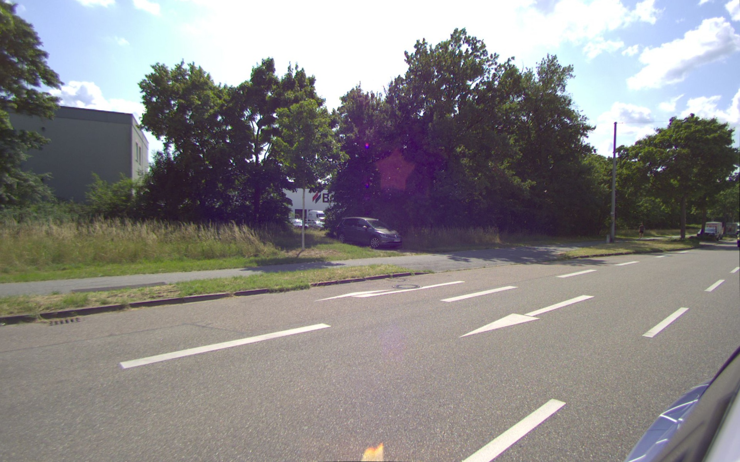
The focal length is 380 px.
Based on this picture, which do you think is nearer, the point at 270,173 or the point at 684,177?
the point at 270,173

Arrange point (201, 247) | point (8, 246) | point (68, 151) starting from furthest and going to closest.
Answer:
point (68, 151) > point (201, 247) > point (8, 246)

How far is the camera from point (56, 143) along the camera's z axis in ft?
93.5

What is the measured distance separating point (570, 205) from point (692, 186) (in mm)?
11356

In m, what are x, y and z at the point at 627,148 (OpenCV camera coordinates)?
(26.95, -7.77, 39.25)

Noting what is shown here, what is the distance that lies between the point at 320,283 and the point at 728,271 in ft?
46.3

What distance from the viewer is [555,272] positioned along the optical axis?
510 inches

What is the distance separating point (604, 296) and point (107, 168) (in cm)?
3368

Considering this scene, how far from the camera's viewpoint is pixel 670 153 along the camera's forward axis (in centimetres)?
3438

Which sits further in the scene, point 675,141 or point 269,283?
point 675,141

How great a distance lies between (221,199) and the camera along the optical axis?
2616 centimetres

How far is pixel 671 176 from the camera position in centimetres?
3643

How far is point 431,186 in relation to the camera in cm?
2700

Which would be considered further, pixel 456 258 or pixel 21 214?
pixel 21 214

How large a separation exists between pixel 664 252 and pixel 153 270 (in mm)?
27045

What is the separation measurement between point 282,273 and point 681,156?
3921 cm

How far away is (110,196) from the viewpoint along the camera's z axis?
29.9 meters

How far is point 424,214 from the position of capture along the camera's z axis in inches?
1030

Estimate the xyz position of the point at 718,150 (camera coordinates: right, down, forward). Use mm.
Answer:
(30256, -6291, 32722)

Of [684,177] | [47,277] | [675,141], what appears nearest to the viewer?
[47,277]

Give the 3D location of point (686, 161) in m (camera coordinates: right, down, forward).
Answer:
(27.89, -5.49, 33.22)

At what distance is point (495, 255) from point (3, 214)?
2351cm

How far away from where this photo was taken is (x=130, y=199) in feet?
83.7
